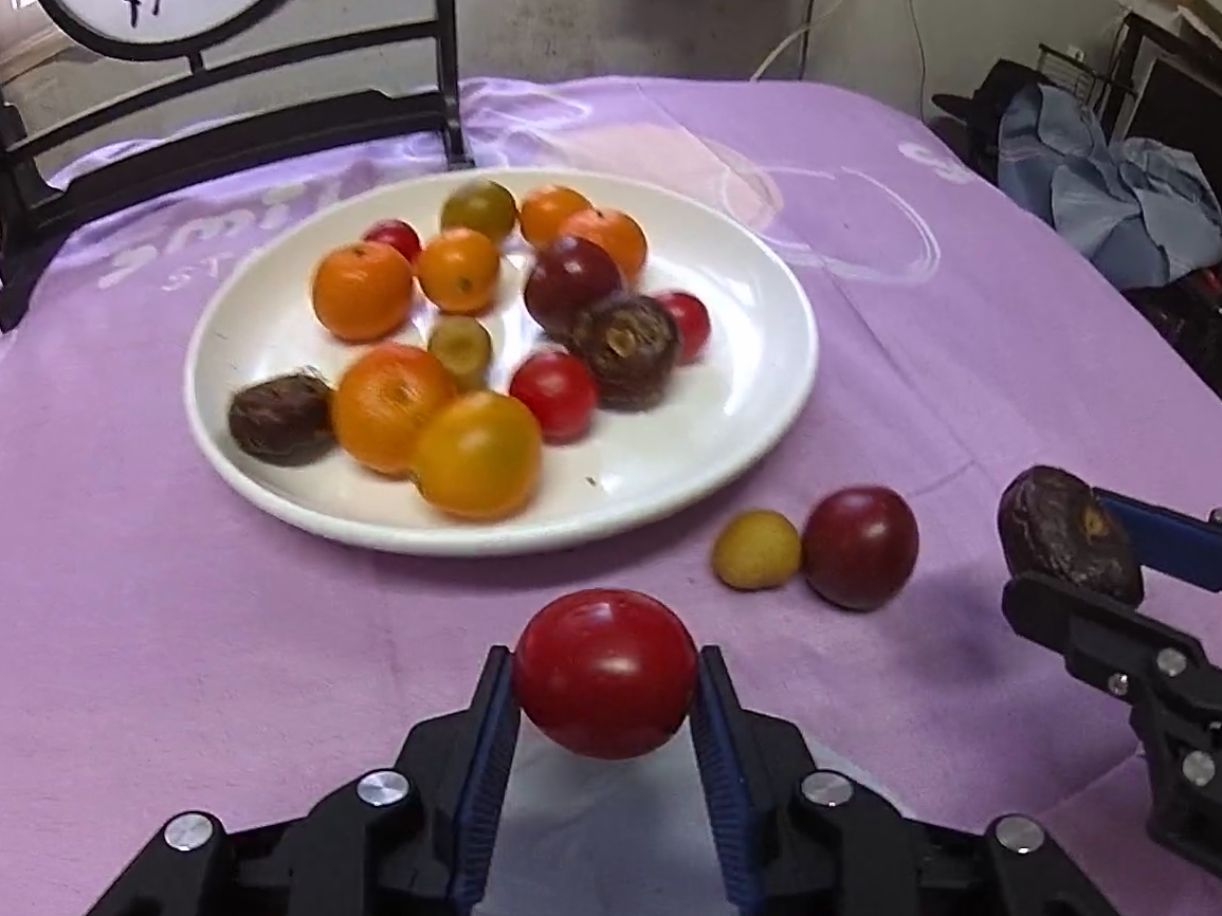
1. From this photo, how wide is the red tomato?
A) 1.2 in
B) 0.8 in
A)
2. width of the yellow fruit?
A) 2.3 in
B) 0.5 in
C) 4.8 in
D) 1.1 in
D)
3. Is the red plum farther from the camera than the red tomato, or is it the other way around?
A) the red plum
B) the red tomato
A)
